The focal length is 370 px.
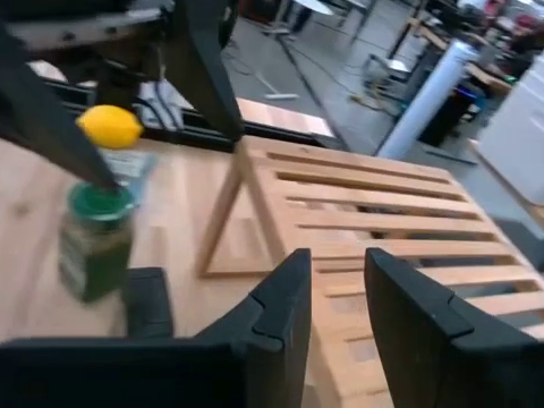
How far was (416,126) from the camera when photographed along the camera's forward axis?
2.097 meters

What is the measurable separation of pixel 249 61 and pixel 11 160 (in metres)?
2.941

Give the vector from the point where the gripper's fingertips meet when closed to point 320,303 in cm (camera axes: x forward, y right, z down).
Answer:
(9.0, 0.7, 3.5)

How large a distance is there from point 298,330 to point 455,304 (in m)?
0.031

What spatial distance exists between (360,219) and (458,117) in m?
2.807

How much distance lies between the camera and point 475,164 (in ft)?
10.587

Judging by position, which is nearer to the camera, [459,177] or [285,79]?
[459,177]

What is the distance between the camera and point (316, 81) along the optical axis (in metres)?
3.413

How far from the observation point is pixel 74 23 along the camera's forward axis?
16.5 cm

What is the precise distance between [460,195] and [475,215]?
0.029m

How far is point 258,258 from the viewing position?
1.417ft

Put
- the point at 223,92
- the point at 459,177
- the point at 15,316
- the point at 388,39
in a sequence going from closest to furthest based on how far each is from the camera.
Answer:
the point at 223,92, the point at 15,316, the point at 459,177, the point at 388,39

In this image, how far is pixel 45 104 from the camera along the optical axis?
0.132 m

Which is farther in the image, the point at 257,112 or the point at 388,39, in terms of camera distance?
the point at 388,39

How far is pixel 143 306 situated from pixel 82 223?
73 millimetres

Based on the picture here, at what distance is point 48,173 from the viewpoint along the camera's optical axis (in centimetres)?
42.0

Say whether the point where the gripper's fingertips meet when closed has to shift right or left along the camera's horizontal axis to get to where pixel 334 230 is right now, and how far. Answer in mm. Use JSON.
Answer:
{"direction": "right", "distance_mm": 24}

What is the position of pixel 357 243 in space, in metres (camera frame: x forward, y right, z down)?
(0.248, 0.059, 0.027)

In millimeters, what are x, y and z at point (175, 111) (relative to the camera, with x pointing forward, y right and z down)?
(561, -143, -137)

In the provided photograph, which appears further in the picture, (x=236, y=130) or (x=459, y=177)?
(x=459, y=177)

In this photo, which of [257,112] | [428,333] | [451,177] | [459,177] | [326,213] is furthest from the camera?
[459,177]

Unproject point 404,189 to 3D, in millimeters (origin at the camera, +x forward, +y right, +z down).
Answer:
(337, 125, -13)

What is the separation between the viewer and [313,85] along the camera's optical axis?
3.317 meters

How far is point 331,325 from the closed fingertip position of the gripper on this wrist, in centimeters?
9.4

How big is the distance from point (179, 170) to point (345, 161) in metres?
0.258

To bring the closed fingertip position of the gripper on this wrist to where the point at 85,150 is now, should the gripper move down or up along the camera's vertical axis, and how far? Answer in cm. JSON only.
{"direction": "up", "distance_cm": 3.8}

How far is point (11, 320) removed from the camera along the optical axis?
301 mm
